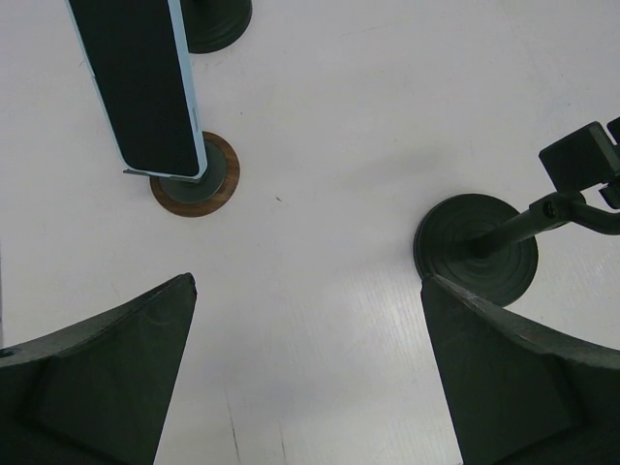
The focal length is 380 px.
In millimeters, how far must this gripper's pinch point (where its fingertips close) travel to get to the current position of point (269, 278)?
222

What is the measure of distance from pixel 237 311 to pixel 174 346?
0.237m

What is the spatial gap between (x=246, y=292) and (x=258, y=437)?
0.129 metres

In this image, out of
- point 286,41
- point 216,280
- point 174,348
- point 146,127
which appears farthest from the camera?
point 286,41

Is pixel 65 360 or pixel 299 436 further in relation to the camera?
pixel 299 436

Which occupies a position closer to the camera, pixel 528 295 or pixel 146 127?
pixel 146 127

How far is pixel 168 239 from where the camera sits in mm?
381

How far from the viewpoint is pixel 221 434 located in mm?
336

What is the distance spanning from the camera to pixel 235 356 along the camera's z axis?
35.1 cm

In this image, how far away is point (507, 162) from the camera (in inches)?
15.00

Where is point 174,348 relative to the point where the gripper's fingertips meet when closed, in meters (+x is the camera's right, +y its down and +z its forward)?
(-0.045, 0.020, -0.022)

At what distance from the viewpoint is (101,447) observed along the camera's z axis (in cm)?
8.4

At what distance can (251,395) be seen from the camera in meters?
0.343

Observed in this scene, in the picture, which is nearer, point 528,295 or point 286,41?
point 528,295

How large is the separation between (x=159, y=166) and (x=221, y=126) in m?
0.113

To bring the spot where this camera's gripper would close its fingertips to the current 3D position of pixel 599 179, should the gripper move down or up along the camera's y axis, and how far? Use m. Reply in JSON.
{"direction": "up", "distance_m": 0.040}

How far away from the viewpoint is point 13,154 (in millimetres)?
413

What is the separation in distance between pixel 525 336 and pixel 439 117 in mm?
355

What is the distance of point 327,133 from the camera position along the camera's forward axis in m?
0.399

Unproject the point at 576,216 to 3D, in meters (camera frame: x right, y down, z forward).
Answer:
(0.145, -0.012, 0.206)

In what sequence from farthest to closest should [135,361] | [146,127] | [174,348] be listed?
[146,127] → [174,348] → [135,361]

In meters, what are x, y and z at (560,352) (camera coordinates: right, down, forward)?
(0.048, 0.022, 0.073)

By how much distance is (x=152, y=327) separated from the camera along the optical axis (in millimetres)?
110

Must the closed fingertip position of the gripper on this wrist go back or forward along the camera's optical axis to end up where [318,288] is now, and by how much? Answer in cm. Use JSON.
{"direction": "forward", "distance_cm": 21.2}

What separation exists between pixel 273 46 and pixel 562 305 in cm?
39.9

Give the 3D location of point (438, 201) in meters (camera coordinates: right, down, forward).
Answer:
(0.124, -0.036, 0.375)

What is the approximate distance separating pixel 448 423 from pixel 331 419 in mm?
101
